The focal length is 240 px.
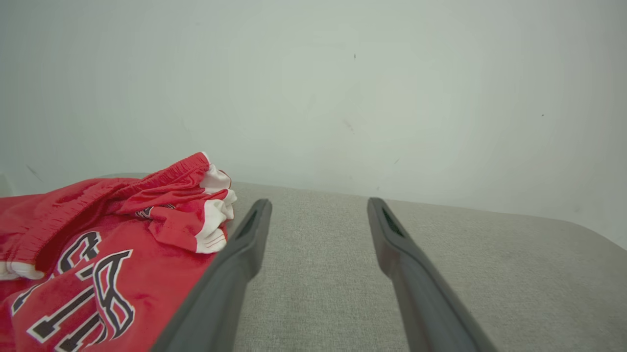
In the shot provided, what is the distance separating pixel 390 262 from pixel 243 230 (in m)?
0.051

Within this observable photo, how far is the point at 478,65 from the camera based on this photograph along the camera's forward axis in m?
0.515

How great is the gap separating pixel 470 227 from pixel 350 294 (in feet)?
0.872

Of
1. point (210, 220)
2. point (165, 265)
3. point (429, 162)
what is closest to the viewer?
point (165, 265)

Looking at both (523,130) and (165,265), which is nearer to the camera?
(165,265)

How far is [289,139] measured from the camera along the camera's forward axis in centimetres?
52.9

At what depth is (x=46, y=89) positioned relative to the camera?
42.2 centimetres

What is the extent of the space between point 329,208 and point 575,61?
0.685 metres

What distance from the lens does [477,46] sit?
49.9 cm

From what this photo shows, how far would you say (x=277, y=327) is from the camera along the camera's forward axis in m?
0.187

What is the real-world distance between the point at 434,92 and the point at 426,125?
0.243ft

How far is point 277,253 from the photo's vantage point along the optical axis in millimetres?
258

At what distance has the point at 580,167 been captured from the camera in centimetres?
63.1

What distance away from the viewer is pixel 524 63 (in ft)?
1.695

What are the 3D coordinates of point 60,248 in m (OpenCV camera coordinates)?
(-0.204, 0.064, 0.188)

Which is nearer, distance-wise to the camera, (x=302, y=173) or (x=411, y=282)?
(x=411, y=282)

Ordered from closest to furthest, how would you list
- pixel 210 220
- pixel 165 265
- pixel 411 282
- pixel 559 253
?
1. pixel 411 282
2. pixel 165 265
3. pixel 210 220
4. pixel 559 253

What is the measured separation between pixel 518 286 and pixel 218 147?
1.750ft

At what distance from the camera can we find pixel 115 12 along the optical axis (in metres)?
0.398

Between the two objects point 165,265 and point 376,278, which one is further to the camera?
point 376,278

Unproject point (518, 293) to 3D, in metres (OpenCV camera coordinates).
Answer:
(0.228, 0.136, 0.254)

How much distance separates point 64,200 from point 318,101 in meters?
0.420

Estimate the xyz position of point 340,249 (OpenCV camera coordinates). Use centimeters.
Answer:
(3.3, 9.1, 27.6)
